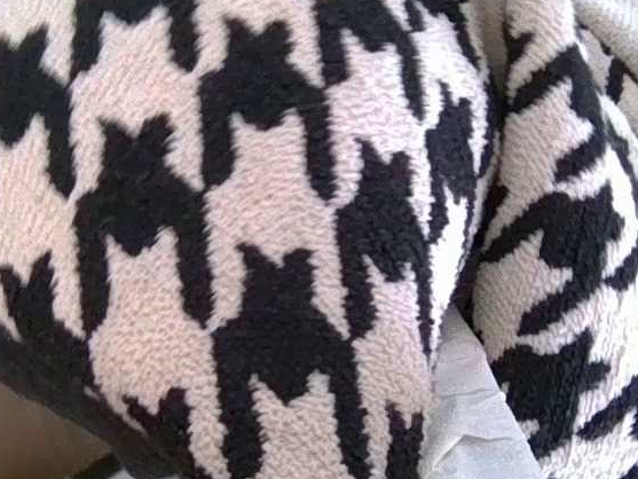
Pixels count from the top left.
Find the depth of the surface at (572, 370). Reply in plain English. -> Measured from the camera, the surface at (572, 370) is 0.105 m away.
What is the distance between the camera and the surface at (526, 361)? Reply in plain English. -> The surface at (526, 361) appears at a camera distance of 0.105 m.
how much behind the surface at (576, 233) is the surface at (12, 433)
Reply in plain English. -> Subtracting the depth of the surface at (576, 233) from that of the surface at (12, 433) gives 0.654 m.
Estimate, in the real 3D scene, the distance from the surface at (572, 370) to the surface at (544, 350). Reply in plain English. -> In the real scene, the surface at (572, 370) and the surface at (544, 350) are separated by 0.005 m, point to point.
I want to know how far the surface at (540, 191) is from the camera. Reply in plain English. -> The depth of the surface at (540, 191) is 0.105 m.
Is the surface at (544, 350) less than 0.2 m from the camera? -> Yes
How far off is the surface at (540, 191) from the surface at (12, 433)? Reply in plain English. -> Measured in 3D, the distance from the surface at (12, 433) to the surface at (540, 191) is 0.772 m.
